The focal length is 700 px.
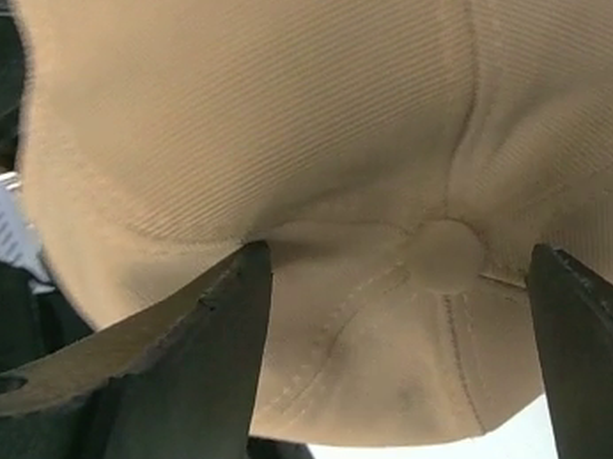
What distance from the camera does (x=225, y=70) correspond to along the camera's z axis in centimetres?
12.5

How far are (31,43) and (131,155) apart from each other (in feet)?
0.107

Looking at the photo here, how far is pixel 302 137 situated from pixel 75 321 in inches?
14.60

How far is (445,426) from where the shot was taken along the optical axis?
16.3 cm

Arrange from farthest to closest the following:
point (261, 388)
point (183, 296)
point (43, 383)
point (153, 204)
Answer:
point (261, 388) → point (153, 204) → point (183, 296) → point (43, 383)

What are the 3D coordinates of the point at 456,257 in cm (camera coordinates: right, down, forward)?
(3.1, 0.6, 14.3)

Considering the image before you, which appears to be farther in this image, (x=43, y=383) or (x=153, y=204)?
(x=153, y=204)

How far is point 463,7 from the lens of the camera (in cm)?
11.8

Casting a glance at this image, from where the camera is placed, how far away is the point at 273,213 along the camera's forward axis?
137mm

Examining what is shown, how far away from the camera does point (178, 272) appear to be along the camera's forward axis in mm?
146

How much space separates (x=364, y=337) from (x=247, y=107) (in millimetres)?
59

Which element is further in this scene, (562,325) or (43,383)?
(562,325)

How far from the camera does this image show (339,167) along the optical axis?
132 mm

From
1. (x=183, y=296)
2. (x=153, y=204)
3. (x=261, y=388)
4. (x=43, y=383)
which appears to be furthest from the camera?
(x=261, y=388)

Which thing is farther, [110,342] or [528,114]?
[528,114]

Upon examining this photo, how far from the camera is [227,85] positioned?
126 millimetres

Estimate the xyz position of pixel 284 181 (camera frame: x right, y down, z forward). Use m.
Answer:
(-0.004, -0.009, 0.133)

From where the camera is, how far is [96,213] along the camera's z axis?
5.63 inches

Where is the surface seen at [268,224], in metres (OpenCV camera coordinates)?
(-0.007, -0.001, 0.139)

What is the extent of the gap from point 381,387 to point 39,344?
0.320 metres

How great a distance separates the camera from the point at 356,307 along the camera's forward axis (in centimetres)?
15.2

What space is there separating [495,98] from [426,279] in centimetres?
4.2

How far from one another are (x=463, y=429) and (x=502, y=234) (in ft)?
0.165
